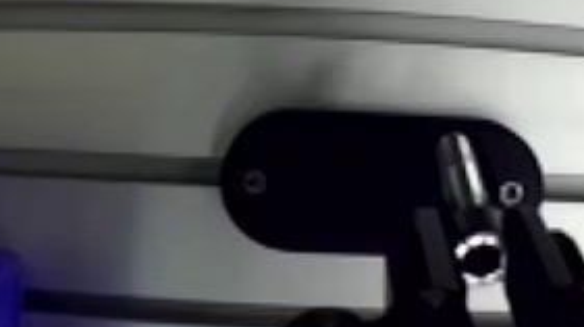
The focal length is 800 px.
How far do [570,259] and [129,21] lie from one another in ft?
0.548

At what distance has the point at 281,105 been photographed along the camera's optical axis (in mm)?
258

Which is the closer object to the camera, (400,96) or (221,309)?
(400,96)

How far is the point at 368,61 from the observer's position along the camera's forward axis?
255 mm

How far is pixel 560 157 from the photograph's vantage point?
0.260 metres

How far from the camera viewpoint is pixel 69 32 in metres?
0.254

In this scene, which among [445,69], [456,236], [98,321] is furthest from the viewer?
[98,321]

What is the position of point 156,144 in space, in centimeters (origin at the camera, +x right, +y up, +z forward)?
(-4.4, 0.6, 26.1)

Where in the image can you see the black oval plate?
(300, 169)

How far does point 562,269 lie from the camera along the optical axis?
146 mm

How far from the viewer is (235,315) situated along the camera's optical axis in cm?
27.8

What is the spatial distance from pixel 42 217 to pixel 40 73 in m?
0.050

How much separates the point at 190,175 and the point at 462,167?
0.109 meters

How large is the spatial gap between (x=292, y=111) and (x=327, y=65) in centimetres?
1.9

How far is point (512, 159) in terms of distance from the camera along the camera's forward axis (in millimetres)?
251

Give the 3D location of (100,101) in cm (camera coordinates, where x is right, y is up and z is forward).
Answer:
(-6.3, 2.1, 25.9)

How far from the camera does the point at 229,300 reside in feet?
0.902
